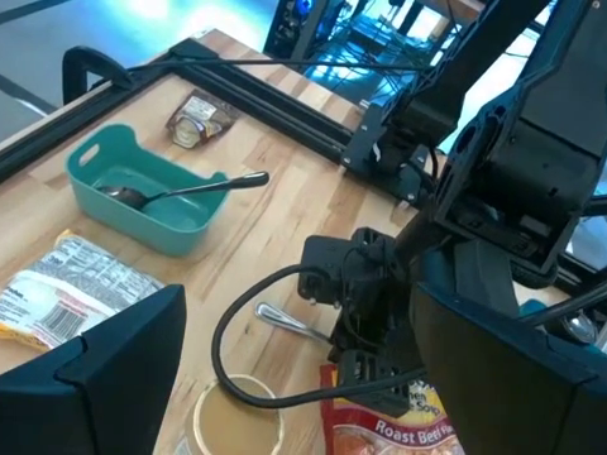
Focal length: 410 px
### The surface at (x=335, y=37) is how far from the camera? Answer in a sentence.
The surface at (x=335, y=37) appears at a camera distance of 248.0 cm.

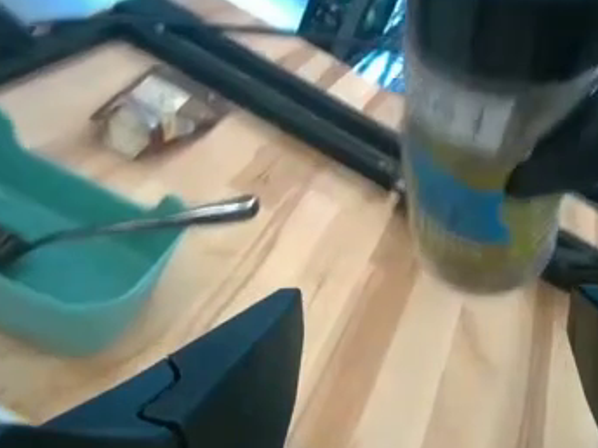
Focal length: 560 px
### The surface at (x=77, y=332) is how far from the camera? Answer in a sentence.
The surface at (x=77, y=332) appears at a camera distance of 31.2 cm.

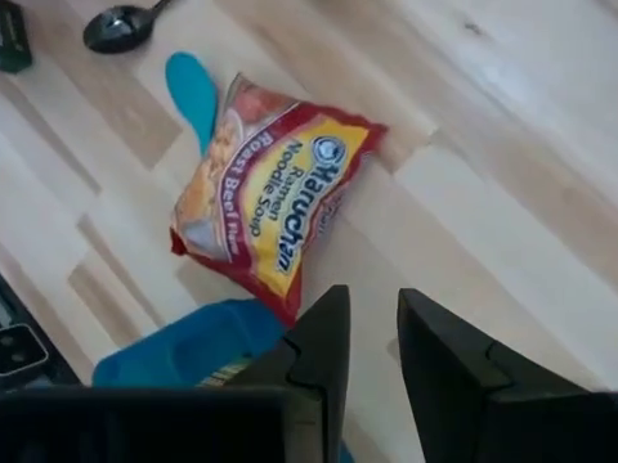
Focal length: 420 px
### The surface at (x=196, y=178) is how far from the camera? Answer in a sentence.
The surface at (x=196, y=178) appears at a camera distance of 28.0 cm.

